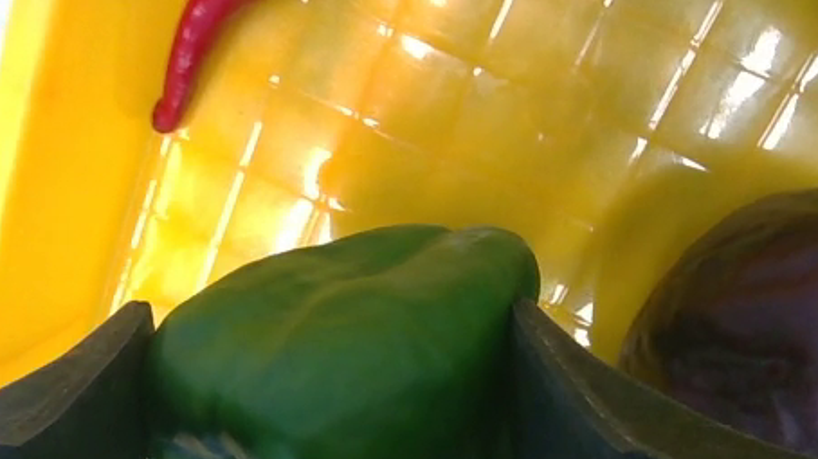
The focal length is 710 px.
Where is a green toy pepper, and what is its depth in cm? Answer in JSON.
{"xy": [328, 386], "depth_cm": 10.2}
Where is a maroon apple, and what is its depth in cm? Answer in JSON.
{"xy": [791, 323], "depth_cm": 13.5}
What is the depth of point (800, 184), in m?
0.19
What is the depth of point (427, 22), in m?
0.20
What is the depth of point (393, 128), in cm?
20.5
